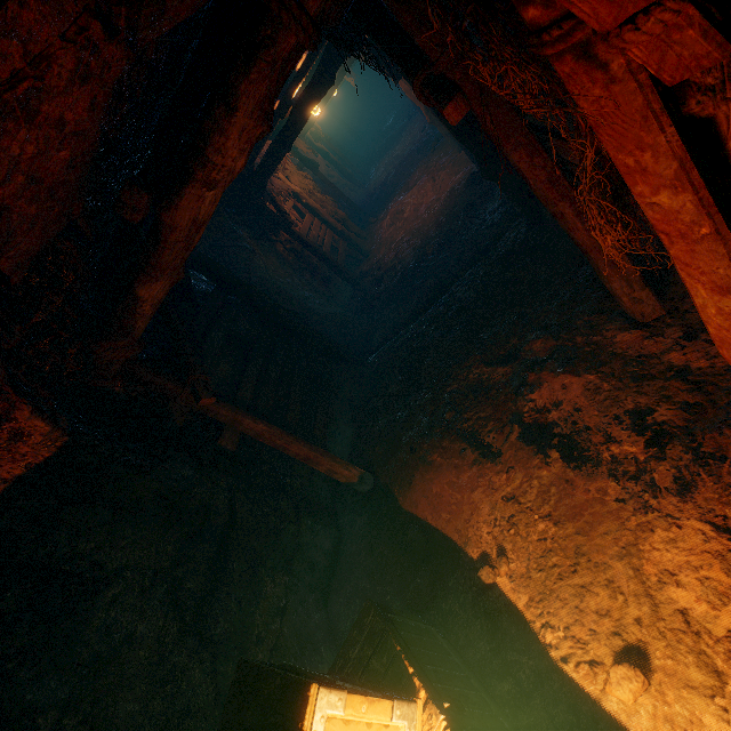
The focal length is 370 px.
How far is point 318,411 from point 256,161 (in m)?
6.84

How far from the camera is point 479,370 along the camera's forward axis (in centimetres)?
505

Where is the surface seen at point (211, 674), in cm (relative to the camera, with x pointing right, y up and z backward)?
(-146, -294, -348)

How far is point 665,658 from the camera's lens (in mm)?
2305

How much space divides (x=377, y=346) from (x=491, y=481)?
4589 mm

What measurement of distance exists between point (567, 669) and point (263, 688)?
2.09 meters

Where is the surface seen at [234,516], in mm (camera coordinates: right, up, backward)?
(-1575, -1823, -4402)

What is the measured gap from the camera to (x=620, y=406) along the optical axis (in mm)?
3342

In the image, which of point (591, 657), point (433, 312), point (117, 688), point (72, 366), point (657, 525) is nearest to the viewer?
point (591, 657)

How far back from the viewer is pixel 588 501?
10.5 ft

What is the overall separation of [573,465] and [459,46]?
341cm

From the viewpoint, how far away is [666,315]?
137 inches

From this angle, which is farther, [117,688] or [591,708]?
[117,688]

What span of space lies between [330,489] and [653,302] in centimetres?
514

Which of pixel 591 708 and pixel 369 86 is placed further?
pixel 369 86

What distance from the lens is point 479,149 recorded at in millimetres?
4934

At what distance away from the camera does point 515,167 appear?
2.84 metres

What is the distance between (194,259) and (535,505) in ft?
19.5

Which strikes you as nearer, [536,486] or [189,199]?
[189,199]

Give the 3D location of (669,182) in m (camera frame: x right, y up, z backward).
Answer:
(1.10, 0.66, -1.32)

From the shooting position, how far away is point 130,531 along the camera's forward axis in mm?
3564

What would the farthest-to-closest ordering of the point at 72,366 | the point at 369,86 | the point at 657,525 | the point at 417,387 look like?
the point at 369,86 → the point at 417,387 → the point at 72,366 → the point at 657,525

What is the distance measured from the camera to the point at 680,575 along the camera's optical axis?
2467mm
